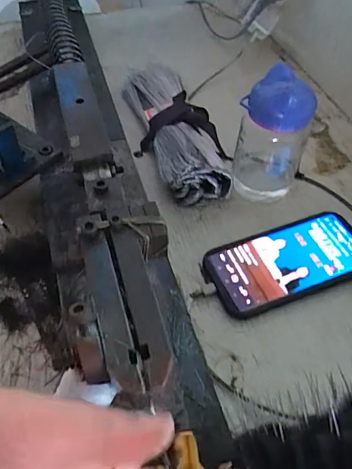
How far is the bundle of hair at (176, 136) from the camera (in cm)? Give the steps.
Edge pixels: (139, 70), (205, 202)
Actual size ≈ 19.0 cm
Size in pixels = √((205 - 139)² + (202 - 70)²) = 148 px
Focal length ≈ 400 px
Distance = focal length × actual size / size in pixels = 400 × 19.0 / 148 = 51.4 cm
